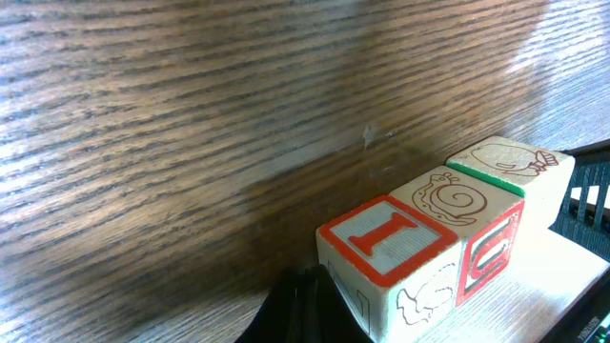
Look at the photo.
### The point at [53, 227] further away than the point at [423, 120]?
No

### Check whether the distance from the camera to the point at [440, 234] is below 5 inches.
Yes

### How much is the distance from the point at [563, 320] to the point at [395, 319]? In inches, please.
Close to 18 inches.

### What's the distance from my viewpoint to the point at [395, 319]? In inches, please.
About 3 inches.

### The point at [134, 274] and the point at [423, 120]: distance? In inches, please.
That's roughly 4 inches.

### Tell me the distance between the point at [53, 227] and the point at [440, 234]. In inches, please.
Close to 4 inches.

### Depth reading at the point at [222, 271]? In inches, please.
Close to 3 inches.

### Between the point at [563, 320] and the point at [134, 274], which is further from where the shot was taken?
The point at [563, 320] lies farther out.

